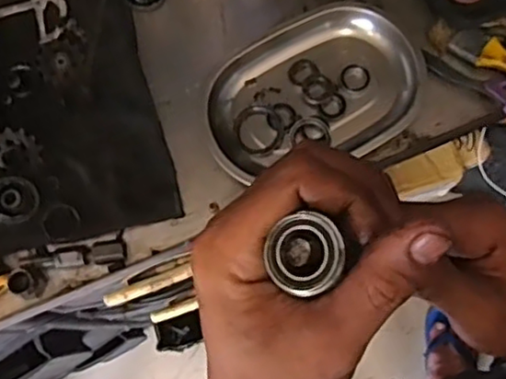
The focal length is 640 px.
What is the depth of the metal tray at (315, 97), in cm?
63.0
